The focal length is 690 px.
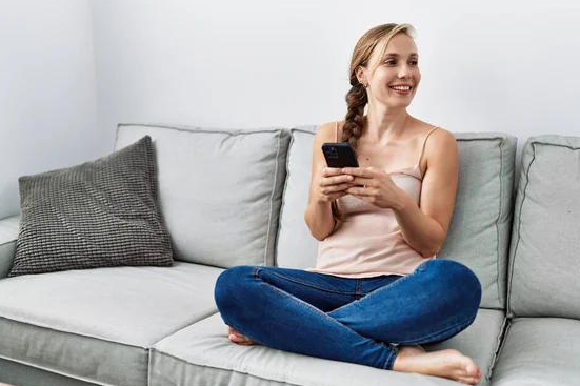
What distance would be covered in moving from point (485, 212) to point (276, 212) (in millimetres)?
695

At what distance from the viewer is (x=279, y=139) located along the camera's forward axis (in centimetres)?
234

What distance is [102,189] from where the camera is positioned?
240cm

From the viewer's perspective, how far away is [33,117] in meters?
2.83

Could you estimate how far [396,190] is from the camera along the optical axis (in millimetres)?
1727

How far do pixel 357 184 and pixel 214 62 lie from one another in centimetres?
121

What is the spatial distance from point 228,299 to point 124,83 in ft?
5.28

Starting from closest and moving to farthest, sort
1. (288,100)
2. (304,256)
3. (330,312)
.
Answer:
(330,312), (304,256), (288,100)

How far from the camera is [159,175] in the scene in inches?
98.2

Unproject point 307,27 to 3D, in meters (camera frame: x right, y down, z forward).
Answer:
(0.06, -0.60, 2.50)

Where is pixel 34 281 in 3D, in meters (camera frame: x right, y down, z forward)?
(-0.79, 0.27, 2.15)

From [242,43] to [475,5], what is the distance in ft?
2.94

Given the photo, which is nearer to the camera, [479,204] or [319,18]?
[479,204]

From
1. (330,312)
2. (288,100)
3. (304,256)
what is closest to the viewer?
(330,312)

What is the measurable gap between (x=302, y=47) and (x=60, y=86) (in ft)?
3.62

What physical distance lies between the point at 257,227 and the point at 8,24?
4.30 feet

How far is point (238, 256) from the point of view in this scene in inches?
91.3

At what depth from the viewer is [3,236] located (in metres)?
2.31

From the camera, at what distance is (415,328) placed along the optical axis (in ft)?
5.17

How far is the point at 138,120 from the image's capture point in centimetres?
297

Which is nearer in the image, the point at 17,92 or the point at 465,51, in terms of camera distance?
the point at 465,51

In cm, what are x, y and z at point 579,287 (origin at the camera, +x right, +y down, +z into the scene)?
(76, 25, 181)

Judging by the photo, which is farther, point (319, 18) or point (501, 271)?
point (319, 18)
